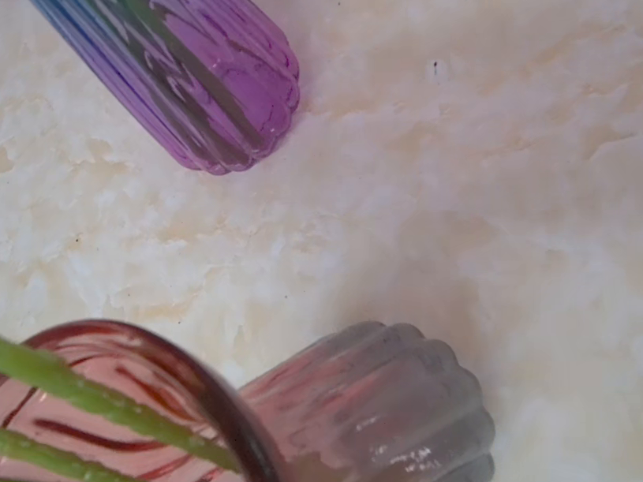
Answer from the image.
I want the one farther from the camera, the point at (x=249, y=116) or the point at (x=186, y=13). Answer in JSON.
Answer:
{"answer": "point at (x=249, y=116)"}
For this image, is the point at (x=243, y=92) less than 200 millimeters away from the camera? Answer in JSON.
Answer:
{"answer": false}
Find the real distance, not the image one, between the point at (x=249, y=116) and the point at (x=611, y=91). Report lengths in millimetres. Answer in JSON.
Answer:
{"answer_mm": 201}
What is the distance between the camera and the point at (x=398, y=269)? Report lengths in millimetres. Answer in JSON.
Answer:
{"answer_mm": 310}
I want the one farther from the camera, the point at (x=530, y=465) or the point at (x=408, y=198). Answer in JSON.
Answer:
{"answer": "point at (x=408, y=198)"}
The point at (x=243, y=92) and the point at (x=530, y=465): distance? Report lengths in millimetres. Answer in JSON.
Answer:
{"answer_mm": 239}
